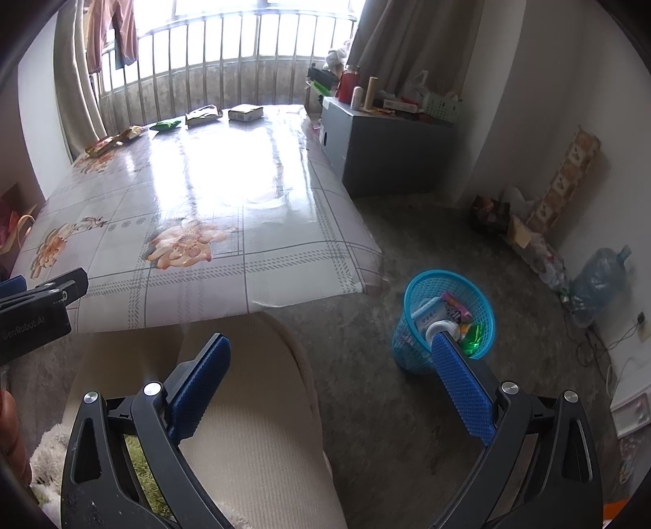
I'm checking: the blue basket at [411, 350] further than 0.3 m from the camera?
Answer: Yes
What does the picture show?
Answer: Black grippers with blue pads are held in a room with a cloth-covered table, a chair and a blue basket of rubbish.
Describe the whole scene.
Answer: A table with a shiny floral cover stands by a bright, railed window, with a few small packets along its far edge. A pale chair is in front of it, and a blue basket holding rubbish sits on the grey floor. To the right are a grey cabinet with items on top, a large clear bottle and some cables by the wall.
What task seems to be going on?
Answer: Possibly clearing rubbish into a basket
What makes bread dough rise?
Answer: Yeast
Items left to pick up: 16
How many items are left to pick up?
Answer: There are 16 items left to pick up.
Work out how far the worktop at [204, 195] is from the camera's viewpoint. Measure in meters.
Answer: 0.282 m
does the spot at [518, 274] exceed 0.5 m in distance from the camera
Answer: Yes
